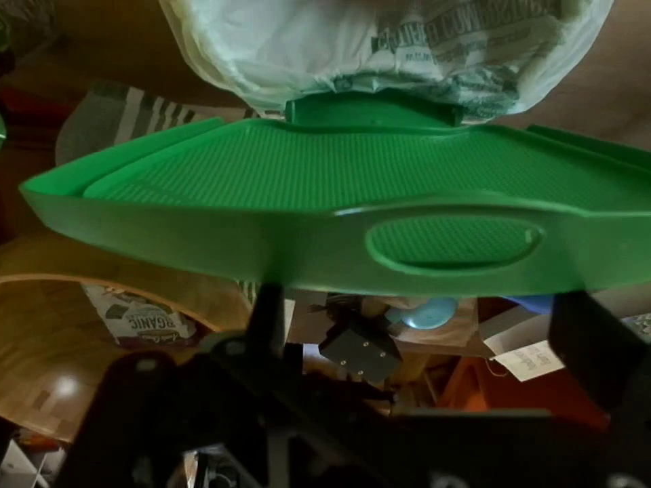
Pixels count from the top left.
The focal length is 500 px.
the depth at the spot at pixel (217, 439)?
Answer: approx. 11.3 centimetres
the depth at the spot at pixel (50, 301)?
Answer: approx. 49.1 centimetres
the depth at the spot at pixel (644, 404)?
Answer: approx. 9.0 centimetres
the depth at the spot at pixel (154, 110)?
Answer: approx. 42.0 centimetres
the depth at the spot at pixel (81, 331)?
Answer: approx. 51.7 centimetres
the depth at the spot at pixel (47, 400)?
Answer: approx. 48.8 centimetres
